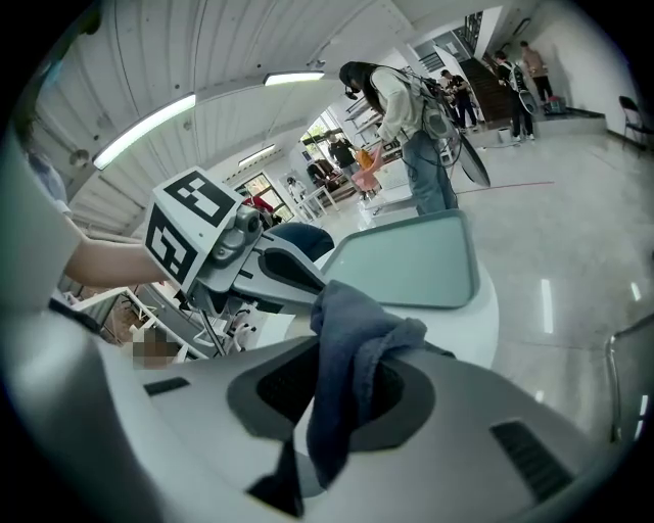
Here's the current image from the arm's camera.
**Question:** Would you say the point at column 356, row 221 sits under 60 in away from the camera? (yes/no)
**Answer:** No

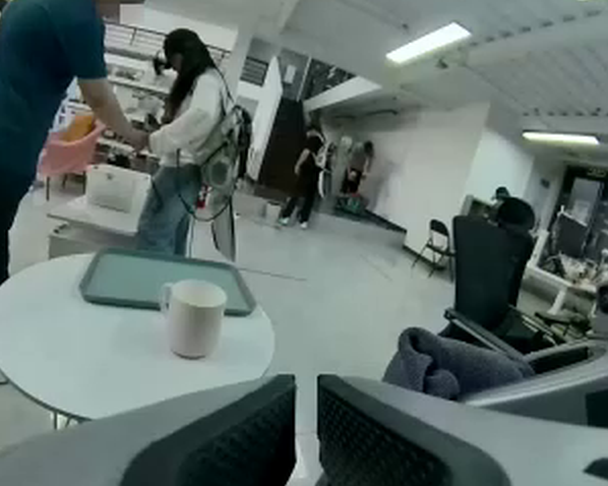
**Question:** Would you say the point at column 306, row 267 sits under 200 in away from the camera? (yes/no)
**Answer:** Yes

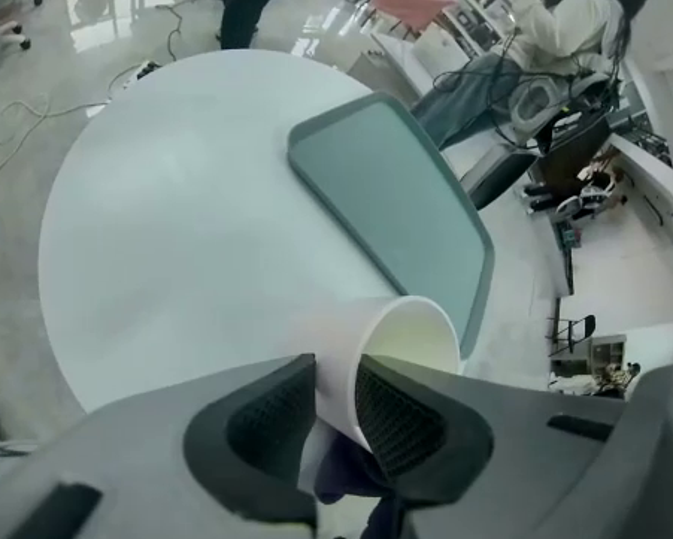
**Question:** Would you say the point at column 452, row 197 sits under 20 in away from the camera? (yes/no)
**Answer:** Yes

